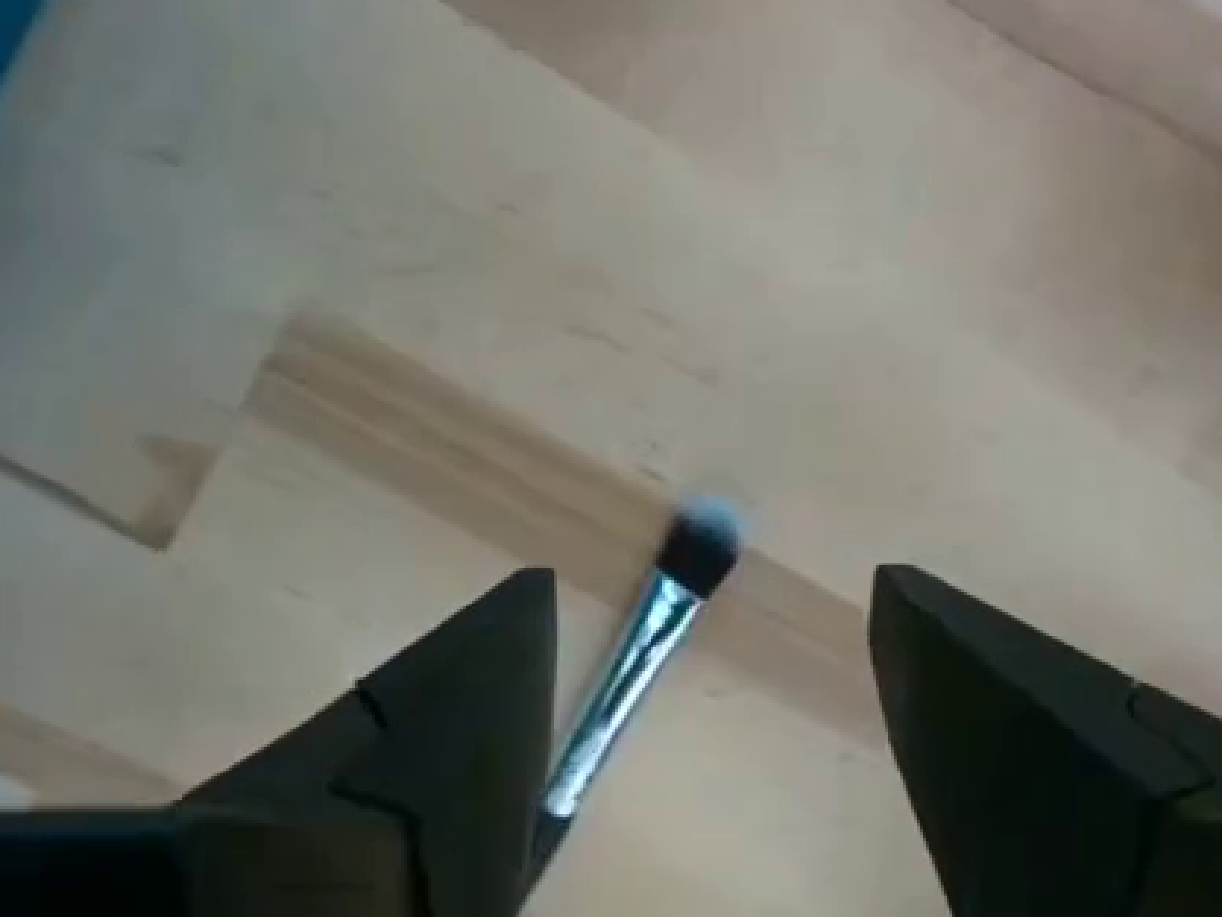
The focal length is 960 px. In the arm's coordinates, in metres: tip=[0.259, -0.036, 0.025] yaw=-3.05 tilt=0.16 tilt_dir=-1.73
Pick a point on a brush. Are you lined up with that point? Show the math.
Brush: pixel (698, 552)
Where the gripper would land: (705, 523)
Offset right in the picture ≈ -0.001 m
Offset up in the picture ≈ -0.004 m
Picture right, in the arm's axes = (cos(yaw), sin(yaw)) = (cos(-3.05), sin(-3.05)) = (-0.996, -0.091)
Picture up, in the arm's axes = (-sin(yaw), cos(yaw)) = (0.091, -0.996)
Move = offset right × picture right + offset up × picture up = -0.001 × (-0.996, -0.091) + (-0.004) × (0.091, -0.996) = (0.001, 0.004) m
Target = tip + move = (0.259, -0.036) + (0.001, 0.004) = (0.260, -0.032) m
Distance to move = √(0.001² + 0.004²) = 0.004 m
Lined up (within 0.02 m)? 0.004 < 0.02, so yes
